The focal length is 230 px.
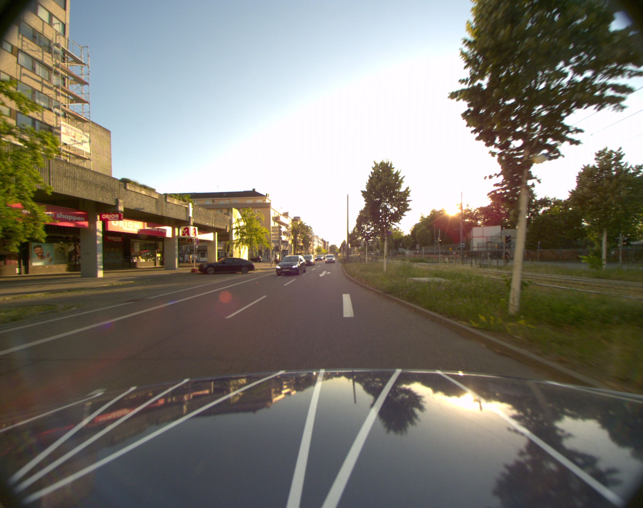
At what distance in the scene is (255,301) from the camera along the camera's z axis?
838cm

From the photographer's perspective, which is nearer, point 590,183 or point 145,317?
point 145,317

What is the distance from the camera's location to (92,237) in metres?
15.1

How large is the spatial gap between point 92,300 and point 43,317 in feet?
10.0

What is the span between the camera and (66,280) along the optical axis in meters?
14.1

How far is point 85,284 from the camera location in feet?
42.1

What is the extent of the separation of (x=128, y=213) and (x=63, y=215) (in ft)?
22.7

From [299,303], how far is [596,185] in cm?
1853

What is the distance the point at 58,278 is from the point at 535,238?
6375 centimetres

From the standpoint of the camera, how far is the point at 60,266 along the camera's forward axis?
1764 centimetres

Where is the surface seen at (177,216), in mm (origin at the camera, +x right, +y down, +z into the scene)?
(-13162, -3591, 20512)

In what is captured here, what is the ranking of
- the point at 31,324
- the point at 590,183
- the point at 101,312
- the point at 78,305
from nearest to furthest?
1. the point at 31,324
2. the point at 101,312
3. the point at 78,305
4. the point at 590,183

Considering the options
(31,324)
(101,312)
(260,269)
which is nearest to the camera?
(31,324)

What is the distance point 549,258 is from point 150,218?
203ft

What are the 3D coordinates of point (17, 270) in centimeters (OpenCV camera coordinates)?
(-2062, 98, 1525)

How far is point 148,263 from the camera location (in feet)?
84.3

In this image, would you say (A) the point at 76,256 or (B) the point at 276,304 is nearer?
(B) the point at 276,304

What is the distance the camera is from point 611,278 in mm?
11150

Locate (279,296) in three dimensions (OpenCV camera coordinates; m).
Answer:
(-1.78, 1.62, 9.22)

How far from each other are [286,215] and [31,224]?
66937 mm

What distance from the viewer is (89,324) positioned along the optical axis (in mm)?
6067

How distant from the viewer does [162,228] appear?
2060 cm
